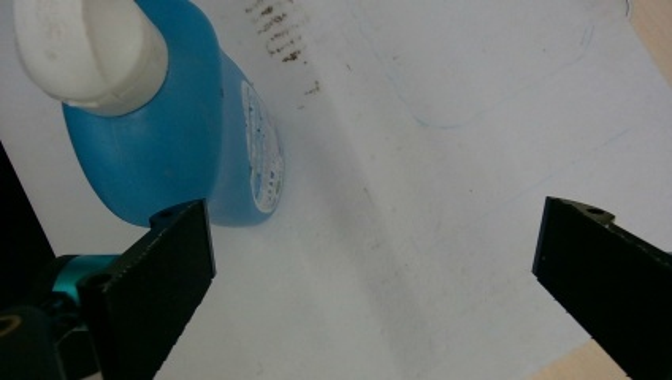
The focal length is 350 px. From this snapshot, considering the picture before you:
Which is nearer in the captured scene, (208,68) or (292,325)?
(208,68)

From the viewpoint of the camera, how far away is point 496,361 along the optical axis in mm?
263

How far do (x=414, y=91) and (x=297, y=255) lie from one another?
0.164 metres

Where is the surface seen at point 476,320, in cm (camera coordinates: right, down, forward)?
(10.9, 10.2, 26.6)

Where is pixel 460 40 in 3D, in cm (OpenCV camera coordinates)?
(10.4, -12.5, 28.6)

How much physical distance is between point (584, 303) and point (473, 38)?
0.263 metres

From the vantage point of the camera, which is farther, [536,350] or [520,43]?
[520,43]

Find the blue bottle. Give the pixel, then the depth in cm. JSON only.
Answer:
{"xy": [160, 151], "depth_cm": 11.1}

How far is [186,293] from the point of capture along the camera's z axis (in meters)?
0.083

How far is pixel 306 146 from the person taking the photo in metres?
0.279

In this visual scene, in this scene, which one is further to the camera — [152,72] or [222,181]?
[222,181]

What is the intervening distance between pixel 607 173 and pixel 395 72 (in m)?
0.190

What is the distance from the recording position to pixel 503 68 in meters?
0.284

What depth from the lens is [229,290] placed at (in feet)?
0.883

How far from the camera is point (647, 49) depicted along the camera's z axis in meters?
0.285

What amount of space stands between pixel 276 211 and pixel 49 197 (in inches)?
7.23

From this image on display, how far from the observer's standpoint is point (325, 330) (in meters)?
0.266

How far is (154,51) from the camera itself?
0.310 ft
